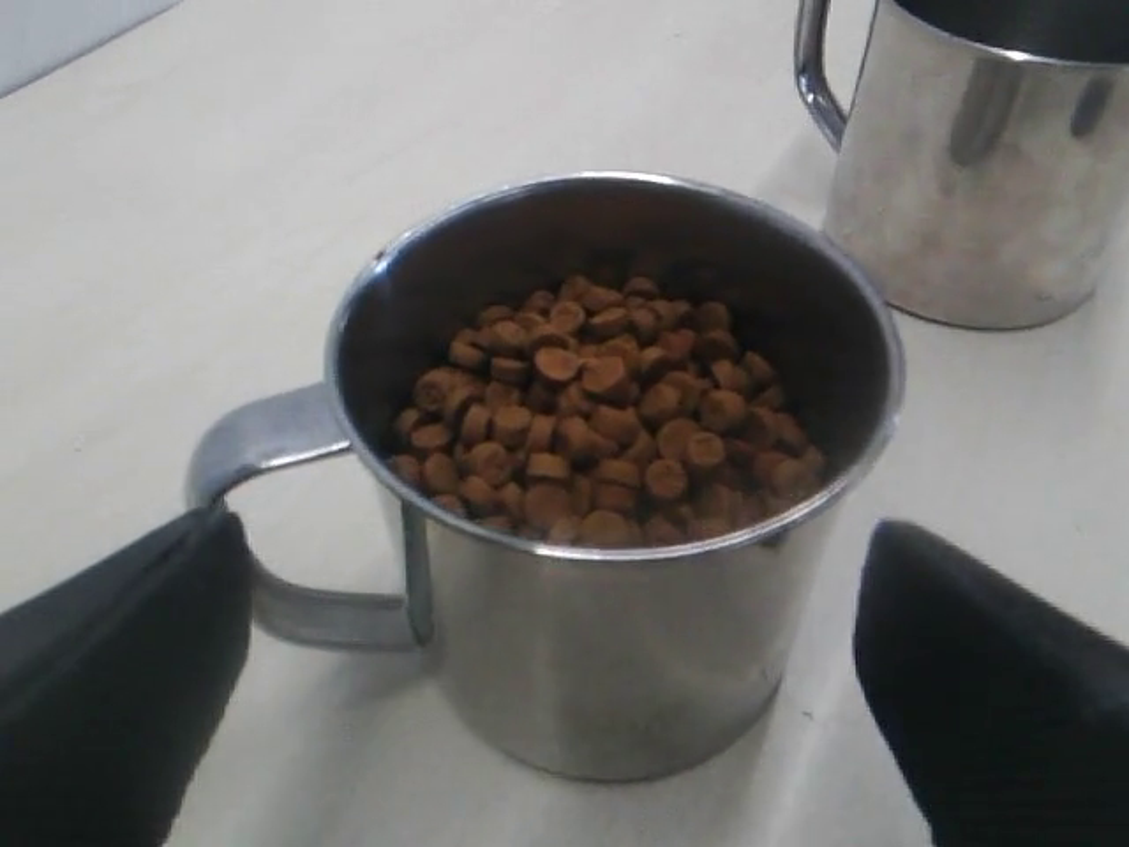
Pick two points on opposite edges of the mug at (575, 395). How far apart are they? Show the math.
True size ≈ 9.5 cm
Endpoints: (435, 668), (685, 182)
Size in the image = √((685 − 435)² + (668 − 182)²) = 547 px
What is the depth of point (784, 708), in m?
0.165
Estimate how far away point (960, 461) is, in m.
0.205
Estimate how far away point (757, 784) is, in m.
0.155
